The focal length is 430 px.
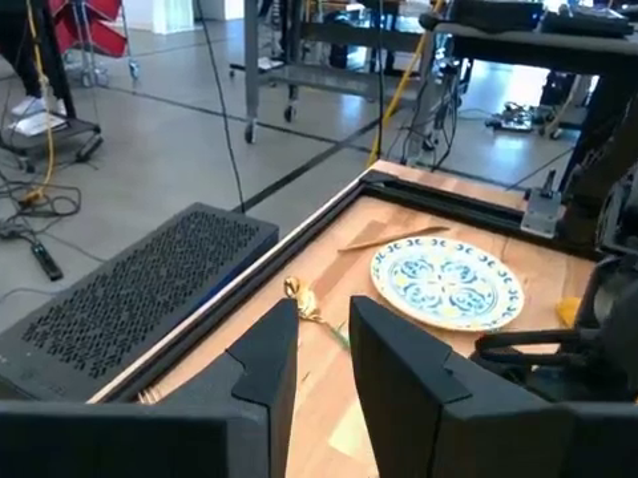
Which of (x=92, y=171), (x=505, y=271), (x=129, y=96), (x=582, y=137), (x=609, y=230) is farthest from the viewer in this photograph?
(x=129, y=96)

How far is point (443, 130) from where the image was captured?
3352 mm

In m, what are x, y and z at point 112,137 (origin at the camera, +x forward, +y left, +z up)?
(2.974, 1.479, 0.727)

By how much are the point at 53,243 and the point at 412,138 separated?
2038mm

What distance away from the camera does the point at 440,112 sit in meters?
2.833

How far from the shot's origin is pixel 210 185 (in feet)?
8.124

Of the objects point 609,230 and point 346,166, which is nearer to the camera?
point 609,230

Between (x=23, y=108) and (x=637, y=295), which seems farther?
(x=23, y=108)

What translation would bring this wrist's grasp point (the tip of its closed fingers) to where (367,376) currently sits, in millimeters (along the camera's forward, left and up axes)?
(-21, -8, -8)

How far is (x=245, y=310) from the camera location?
55.3 cm

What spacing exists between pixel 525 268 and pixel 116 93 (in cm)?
409.7

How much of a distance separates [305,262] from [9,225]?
195.0 centimetres

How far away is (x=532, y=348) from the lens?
536mm

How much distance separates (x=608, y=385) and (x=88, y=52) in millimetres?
4634

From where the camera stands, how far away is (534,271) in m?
0.672

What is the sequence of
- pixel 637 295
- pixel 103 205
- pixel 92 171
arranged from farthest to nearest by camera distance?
pixel 92 171 > pixel 103 205 > pixel 637 295

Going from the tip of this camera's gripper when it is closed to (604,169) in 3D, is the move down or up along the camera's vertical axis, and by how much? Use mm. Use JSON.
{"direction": "up", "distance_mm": 116}

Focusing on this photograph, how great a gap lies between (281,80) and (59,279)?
213.6 cm

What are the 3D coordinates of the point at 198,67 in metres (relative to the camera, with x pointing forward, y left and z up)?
(4.707, 1.343, 1.915)

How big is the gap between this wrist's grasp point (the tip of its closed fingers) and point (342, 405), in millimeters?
370

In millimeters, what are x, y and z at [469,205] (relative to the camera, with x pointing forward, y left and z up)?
(810, -274, 62)

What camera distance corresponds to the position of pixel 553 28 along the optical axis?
89.8 centimetres

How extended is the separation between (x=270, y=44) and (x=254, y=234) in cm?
319.4

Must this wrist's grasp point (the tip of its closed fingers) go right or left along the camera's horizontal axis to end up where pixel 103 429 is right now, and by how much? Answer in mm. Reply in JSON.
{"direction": "left", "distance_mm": 19}

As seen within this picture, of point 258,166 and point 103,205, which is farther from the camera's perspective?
point 258,166

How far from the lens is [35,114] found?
106.67 inches

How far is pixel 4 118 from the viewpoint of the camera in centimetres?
275.1
